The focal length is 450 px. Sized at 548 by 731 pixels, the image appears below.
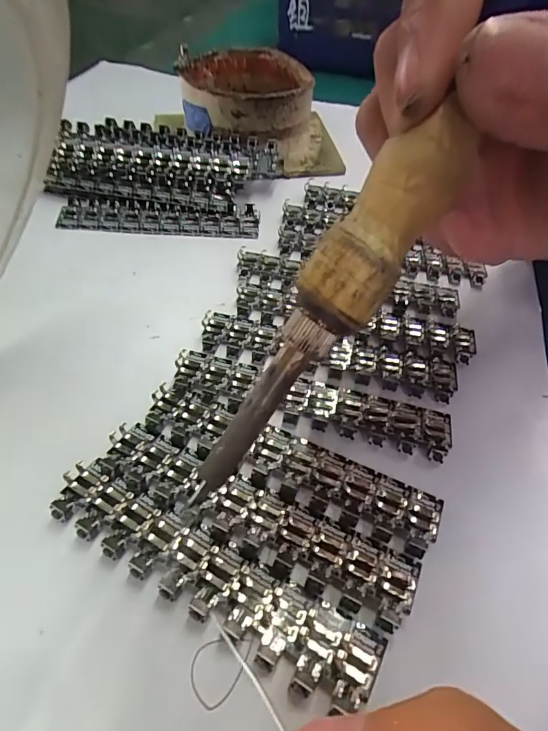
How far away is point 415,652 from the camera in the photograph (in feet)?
0.429

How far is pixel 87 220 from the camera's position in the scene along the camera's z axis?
0.820 ft

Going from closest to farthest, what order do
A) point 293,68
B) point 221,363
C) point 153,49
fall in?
point 221,363, point 293,68, point 153,49

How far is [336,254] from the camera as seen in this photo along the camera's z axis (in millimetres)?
103

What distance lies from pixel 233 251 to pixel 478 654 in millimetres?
200

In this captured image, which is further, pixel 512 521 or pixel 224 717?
pixel 512 521

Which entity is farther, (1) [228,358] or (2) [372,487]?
(1) [228,358]

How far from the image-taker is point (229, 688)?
0.121 metres

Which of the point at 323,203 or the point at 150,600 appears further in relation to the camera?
the point at 323,203

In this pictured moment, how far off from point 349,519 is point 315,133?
0.919ft

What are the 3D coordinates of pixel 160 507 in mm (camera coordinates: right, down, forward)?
(-38, 47, 151)

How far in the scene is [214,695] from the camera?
12.0 centimetres

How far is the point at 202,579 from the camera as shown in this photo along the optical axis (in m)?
0.136

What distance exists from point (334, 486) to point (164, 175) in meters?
0.196

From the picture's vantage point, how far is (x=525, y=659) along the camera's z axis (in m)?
0.130

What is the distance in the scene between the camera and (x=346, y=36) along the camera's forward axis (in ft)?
1.270

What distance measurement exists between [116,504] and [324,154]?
264 mm

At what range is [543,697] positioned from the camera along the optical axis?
12.5 cm

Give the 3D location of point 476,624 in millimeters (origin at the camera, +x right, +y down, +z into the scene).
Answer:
(60, 77, 135)

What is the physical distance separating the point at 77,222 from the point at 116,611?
0.655ft

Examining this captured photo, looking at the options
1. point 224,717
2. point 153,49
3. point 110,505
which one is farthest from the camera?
point 153,49

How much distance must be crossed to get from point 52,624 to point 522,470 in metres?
0.166

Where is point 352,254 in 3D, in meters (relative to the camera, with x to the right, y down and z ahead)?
(0.017, -0.025, 0.101)
